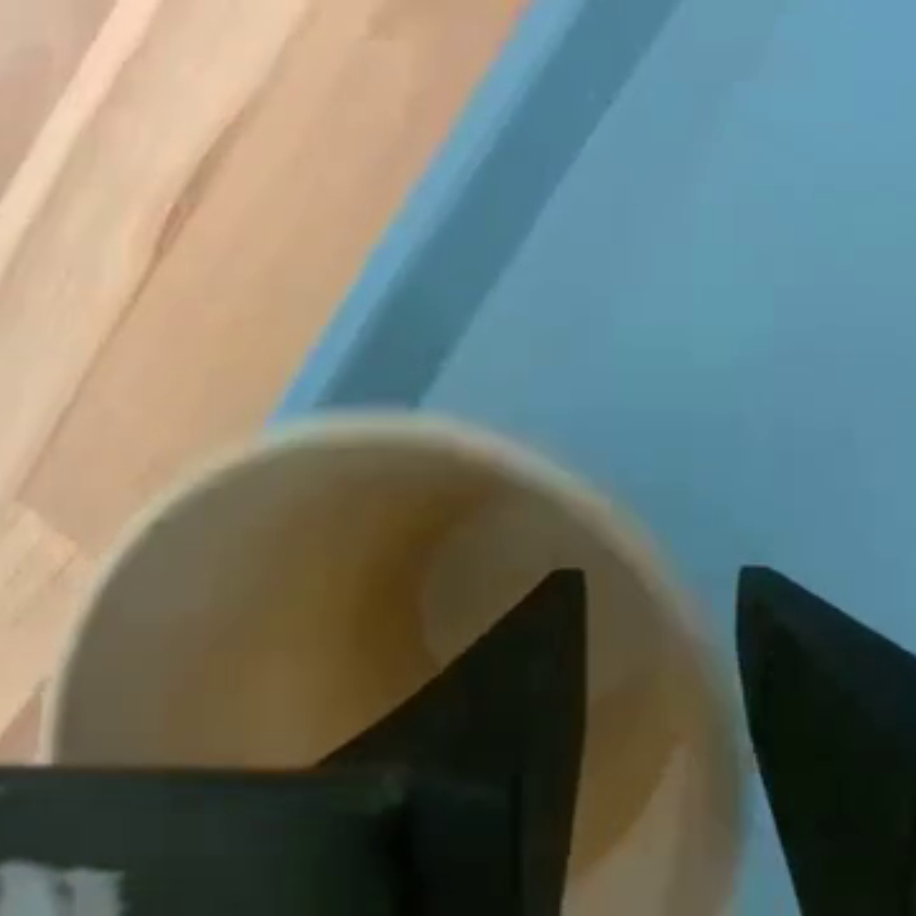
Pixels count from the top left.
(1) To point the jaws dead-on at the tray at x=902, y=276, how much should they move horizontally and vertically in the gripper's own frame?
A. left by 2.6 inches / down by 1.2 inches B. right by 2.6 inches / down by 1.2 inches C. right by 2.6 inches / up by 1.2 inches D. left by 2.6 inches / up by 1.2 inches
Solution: C.
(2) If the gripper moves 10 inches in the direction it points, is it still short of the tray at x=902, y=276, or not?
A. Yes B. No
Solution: B.
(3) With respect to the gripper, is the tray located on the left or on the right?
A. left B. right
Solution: B.
